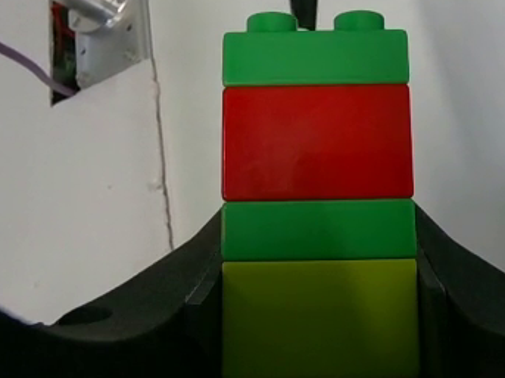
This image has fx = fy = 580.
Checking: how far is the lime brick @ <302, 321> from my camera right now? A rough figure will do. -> 4 in
